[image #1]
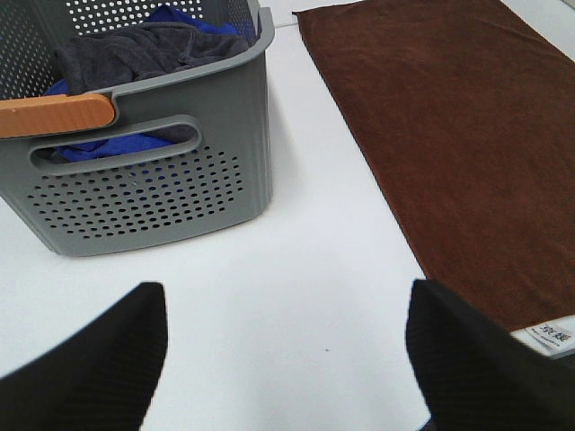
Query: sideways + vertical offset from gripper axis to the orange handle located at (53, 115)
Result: Left by 14.5 cm; up by 2.0 cm
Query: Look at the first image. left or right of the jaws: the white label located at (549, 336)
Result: Right
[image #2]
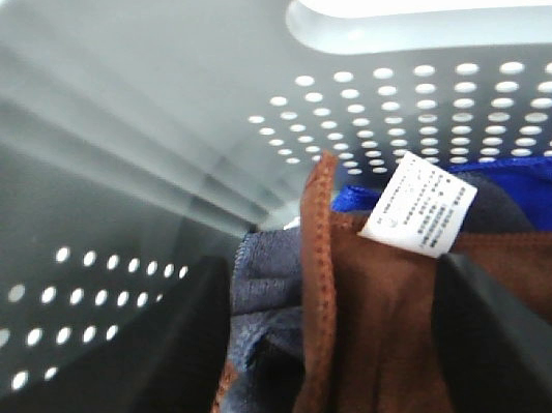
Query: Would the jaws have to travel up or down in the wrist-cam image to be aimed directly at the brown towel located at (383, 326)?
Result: Down
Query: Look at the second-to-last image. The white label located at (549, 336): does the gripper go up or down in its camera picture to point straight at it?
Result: Down
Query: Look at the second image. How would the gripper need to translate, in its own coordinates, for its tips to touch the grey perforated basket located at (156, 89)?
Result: Left by 4.3 cm; up by 4.3 cm; forward by 2.7 cm
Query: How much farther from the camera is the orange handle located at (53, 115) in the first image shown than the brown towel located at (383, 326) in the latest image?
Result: 14.1 cm
